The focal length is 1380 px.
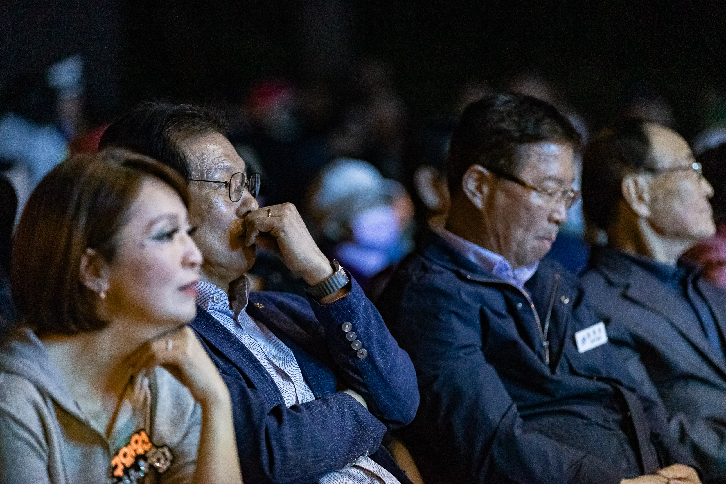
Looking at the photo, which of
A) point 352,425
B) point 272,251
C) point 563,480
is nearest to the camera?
point 352,425

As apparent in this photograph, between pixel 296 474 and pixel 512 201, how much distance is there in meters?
1.72

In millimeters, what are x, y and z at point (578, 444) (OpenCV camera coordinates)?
(631, 593, 4055)

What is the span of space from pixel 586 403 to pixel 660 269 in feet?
3.70

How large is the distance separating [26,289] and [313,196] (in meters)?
5.09

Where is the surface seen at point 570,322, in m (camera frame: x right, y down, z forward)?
(0.68, 0.26, 4.52)

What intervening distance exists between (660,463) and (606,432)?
0.26m

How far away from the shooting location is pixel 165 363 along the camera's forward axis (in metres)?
2.49

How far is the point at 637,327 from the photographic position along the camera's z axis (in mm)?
4859

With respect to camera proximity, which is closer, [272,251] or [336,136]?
[272,251]

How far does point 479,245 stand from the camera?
4.53m

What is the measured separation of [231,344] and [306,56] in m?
12.7

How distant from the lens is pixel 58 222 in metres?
2.44

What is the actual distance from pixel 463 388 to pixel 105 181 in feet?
5.29

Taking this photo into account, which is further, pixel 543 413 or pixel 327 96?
pixel 327 96

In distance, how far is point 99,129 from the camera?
711 cm

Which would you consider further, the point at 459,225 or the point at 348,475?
the point at 459,225

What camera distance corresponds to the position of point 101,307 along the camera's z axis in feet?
8.22

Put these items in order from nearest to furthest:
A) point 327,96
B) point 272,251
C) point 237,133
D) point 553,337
point 553,337, point 272,251, point 237,133, point 327,96

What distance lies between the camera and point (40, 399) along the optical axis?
95.6 inches

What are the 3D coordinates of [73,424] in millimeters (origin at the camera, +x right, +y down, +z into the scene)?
(-524, 330, 2500)

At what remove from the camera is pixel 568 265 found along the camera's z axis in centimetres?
614

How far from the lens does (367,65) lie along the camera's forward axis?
1184 cm
